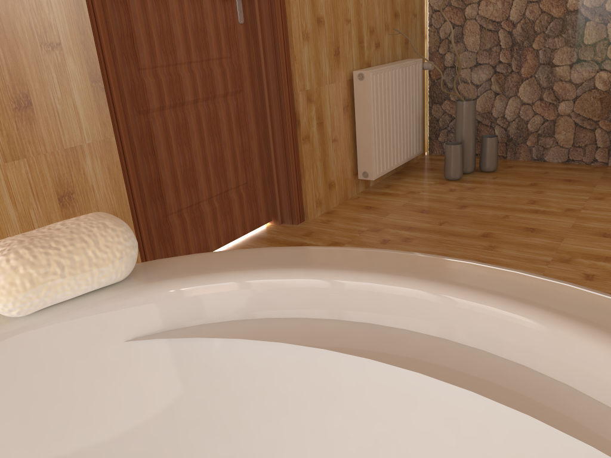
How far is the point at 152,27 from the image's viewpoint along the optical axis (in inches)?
78.3

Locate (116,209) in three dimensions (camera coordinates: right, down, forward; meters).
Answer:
(-0.64, -0.07, 1.79)

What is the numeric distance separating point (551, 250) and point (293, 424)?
187cm

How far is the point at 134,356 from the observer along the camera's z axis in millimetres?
584

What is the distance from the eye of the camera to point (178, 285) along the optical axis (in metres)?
0.58

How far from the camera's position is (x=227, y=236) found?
248 cm

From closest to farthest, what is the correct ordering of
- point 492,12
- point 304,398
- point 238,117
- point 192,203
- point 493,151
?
point 304,398 < point 192,203 < point 238,117 < point 492,12 < point 493,151

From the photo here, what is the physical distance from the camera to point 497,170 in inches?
131

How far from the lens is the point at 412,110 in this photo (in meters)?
3.27

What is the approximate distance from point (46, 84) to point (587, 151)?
3.00 meters

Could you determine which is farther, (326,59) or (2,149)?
(326,59)

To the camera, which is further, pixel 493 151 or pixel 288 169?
pixel 493 151

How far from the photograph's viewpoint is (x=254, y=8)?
236 cm

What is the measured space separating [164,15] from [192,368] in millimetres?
1772

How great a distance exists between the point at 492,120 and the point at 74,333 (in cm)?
339

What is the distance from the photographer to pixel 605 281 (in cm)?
190

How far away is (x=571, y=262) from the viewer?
206cm

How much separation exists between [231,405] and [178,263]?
0.18m

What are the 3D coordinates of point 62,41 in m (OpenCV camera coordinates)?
(-0.71, -0.55, 1.56)

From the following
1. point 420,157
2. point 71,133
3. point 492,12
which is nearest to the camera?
point 71,133

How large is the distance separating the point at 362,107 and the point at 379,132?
19 centimetres

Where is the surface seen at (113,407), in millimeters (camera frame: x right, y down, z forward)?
(-213, 198, 587)

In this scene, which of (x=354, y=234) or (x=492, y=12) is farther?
(x=492, y=12)
